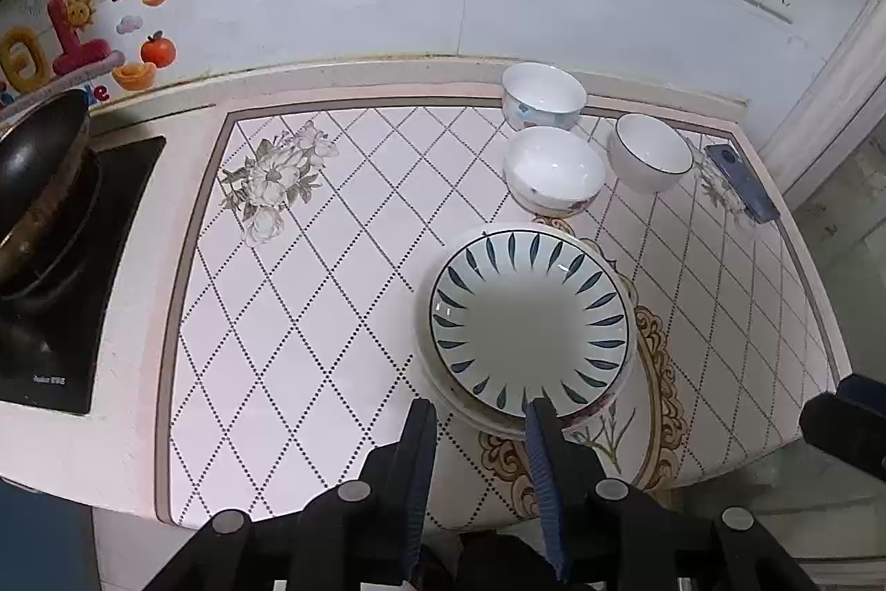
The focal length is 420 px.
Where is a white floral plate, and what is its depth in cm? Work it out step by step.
Pixel: (529, 315)
Opposite edges: (444, 262), (614, 392)
Size in pixels = √((614 − 444)² + (392 − 262)²) = 214 px
True size ≈ 19.0 cm
Depth = focal length × true size / size in pixels = 420 × 19.0 / 214 = 37.3 cm
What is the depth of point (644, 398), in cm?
39.6
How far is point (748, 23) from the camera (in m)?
0.443
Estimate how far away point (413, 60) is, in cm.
50.5
